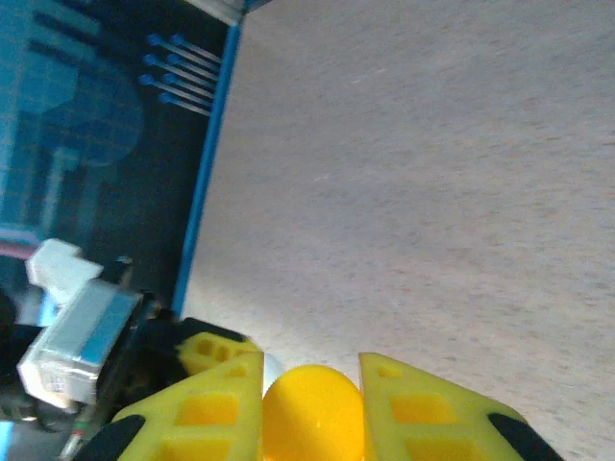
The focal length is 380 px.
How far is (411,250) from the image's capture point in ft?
1.190

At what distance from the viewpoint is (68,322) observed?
15.1 cm

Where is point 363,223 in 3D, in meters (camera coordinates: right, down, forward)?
(0.060, -0.012, 0.412)

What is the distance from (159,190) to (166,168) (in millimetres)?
45

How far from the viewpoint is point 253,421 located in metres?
0.069

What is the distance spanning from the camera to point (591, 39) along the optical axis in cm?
27.6

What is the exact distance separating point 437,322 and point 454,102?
0.671 ft

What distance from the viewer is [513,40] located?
1.044 feet

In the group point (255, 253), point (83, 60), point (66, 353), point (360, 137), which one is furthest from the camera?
point (83, 60)

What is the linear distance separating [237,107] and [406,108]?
0.371m

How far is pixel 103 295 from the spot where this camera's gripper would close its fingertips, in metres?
0.114

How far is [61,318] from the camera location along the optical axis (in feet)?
0.498

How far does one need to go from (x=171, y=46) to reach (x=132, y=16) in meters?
0.076

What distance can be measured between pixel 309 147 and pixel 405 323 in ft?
0.865

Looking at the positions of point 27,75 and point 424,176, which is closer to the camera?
point 424,176

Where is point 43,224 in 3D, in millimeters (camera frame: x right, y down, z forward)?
(-434, -17, 609)

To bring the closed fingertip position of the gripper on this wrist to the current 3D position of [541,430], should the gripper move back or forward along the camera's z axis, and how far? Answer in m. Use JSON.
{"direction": "back", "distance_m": 0.036}

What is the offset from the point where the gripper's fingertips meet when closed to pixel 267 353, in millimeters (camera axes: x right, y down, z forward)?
(-57, 126, 411)

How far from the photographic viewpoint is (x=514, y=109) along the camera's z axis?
309mm

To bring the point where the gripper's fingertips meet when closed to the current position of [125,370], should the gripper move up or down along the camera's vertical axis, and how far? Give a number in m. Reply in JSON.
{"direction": "down", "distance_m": 0.038}

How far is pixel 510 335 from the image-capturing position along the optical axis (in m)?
0.287

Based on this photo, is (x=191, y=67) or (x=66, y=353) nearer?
(x=66, y=353)

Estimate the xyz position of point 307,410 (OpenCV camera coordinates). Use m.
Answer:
(0.000, 0.045, 0.095)

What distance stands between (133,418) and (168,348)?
16.1 centimetres

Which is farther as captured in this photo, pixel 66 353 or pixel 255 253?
pixel 255 253

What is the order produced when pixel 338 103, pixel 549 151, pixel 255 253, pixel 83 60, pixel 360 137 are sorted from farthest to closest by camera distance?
pixel 83 60, pixel 255 253, pixel 338 103, pixel 360 137, pixel 549 151

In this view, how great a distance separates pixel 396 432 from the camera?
6.0 cm
